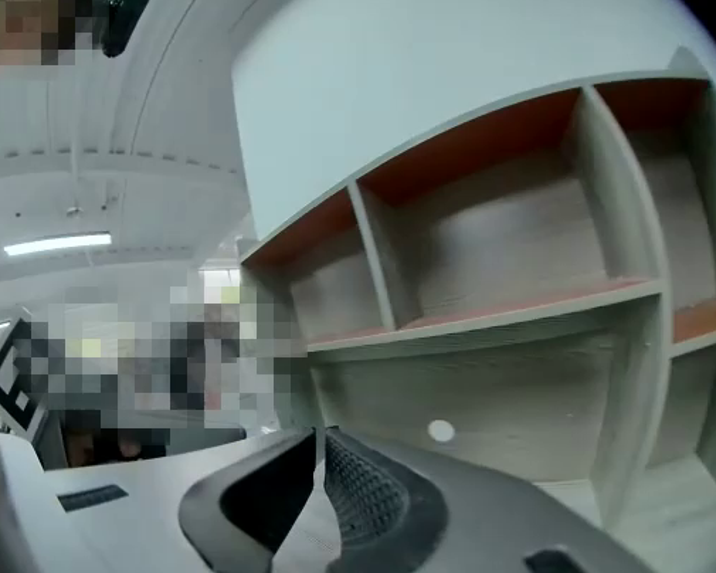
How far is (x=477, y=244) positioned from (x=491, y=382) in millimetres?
223

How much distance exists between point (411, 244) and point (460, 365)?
22.4cm

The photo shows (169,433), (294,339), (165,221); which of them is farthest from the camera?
(165,221)

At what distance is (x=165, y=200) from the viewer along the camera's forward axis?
1.73 m

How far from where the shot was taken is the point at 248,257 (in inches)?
16.57

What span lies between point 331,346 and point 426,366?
0.18 meters

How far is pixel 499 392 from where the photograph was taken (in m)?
0.30

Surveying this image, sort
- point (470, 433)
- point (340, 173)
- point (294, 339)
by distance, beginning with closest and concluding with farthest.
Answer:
1. point (470, 433)
2. point (340, 173)
3. point (294, 339)

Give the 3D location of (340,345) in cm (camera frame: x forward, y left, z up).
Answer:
(30.3, 2.4, -8.6)

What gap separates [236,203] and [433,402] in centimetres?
287.2

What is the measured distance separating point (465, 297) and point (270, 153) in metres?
0.62

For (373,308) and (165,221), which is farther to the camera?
(165,221)

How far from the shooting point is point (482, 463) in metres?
0.30

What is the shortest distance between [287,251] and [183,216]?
2.69 meters

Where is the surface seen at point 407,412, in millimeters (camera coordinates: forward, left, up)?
(387, -108, -249)

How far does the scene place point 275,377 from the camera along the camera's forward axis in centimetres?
42.0

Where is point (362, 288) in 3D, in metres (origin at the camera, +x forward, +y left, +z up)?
(0.436, -0.009, -0.004)

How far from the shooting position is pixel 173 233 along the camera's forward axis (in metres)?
2.27

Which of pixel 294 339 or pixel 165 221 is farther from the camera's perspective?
pixel 165 221

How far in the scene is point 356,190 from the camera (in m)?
0.28

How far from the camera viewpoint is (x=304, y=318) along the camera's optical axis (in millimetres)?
518

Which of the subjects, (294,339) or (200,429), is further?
(294,339)

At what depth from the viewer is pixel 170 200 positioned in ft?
5.84
